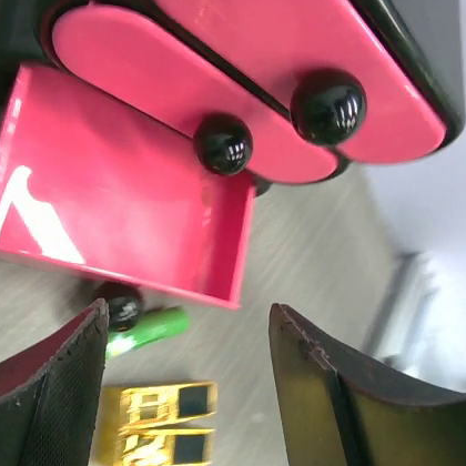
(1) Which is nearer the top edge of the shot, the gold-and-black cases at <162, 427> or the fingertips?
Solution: The fingertips
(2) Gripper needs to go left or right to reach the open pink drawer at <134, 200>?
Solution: Left
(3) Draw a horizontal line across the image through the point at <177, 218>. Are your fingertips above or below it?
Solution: Below
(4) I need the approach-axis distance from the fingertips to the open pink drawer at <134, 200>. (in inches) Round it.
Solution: Around 5 inches
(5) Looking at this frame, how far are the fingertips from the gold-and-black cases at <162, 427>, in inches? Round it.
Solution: Around 6 inches
